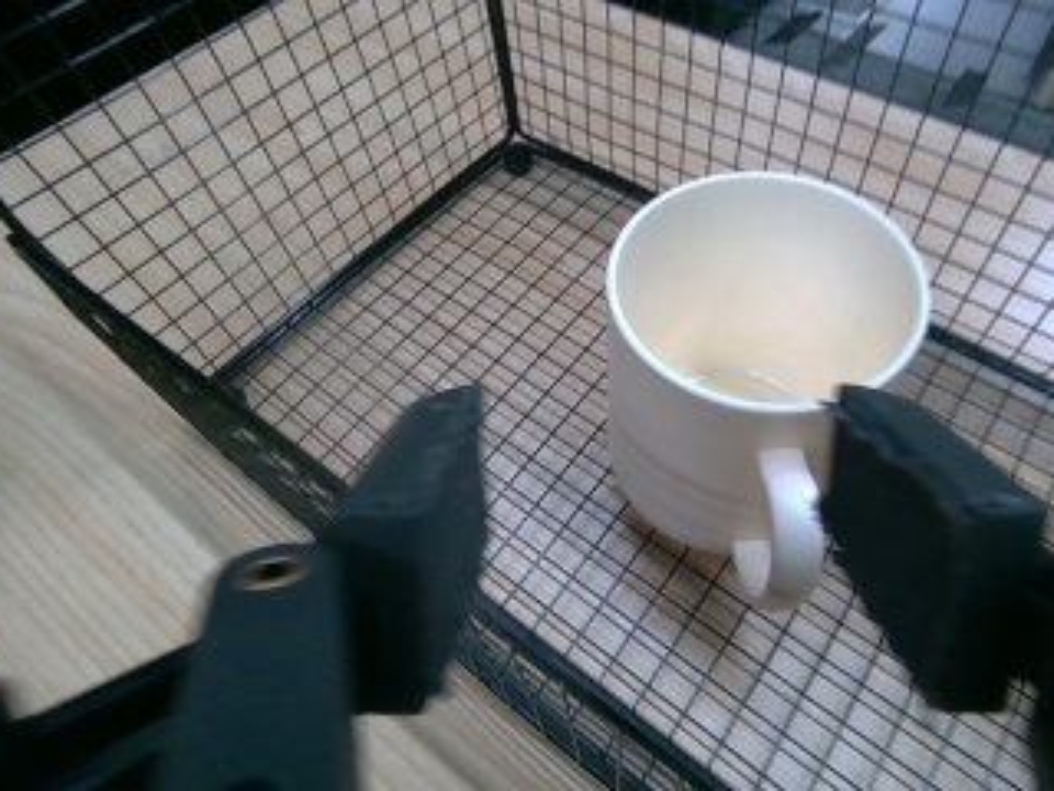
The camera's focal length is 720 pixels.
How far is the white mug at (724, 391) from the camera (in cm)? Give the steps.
Real span ≈ 11.0 cm
Edges: (664, 531), (815, 183)
Span in pixels = √((815 - 664)² + (531 - 183)²) = 379 px
Distance = focal length × real span / span in pixels = 720 × 11.0 / 379 = 20.9 cm
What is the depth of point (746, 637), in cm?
22.5
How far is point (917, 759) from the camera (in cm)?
20.4
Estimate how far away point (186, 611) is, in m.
0.242
